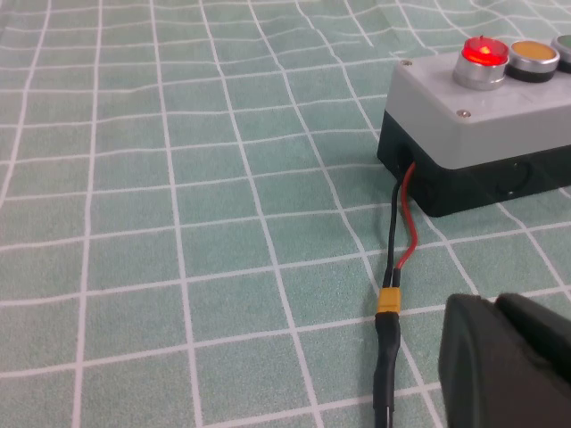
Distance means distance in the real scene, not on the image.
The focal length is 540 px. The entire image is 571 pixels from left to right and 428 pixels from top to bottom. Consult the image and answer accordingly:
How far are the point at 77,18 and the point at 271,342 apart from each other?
390 millimetres

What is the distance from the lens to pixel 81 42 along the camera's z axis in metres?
0.462

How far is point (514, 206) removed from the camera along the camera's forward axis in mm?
322

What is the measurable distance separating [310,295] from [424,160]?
0.104m

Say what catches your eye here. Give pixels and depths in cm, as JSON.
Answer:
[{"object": "yellow connector", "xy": [390, 300], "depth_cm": 26.2}]

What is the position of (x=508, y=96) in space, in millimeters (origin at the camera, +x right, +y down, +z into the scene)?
(122, -66, 291)

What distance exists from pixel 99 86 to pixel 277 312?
0.248 meters

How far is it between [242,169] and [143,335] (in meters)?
0.132

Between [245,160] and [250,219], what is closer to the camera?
[250,219]

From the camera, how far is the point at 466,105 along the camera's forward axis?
0.283 meters

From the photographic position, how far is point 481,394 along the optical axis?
0.261 ft

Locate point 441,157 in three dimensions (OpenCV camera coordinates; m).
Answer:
(0.087, -0.034, 0.292)

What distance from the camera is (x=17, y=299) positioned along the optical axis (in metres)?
0.264

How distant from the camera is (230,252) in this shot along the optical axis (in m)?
0.290

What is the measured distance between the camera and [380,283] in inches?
10.90

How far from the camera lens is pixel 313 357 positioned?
24.5 centimetres

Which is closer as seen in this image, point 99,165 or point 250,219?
point 250,219

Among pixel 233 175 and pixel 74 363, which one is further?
pixel 233 175
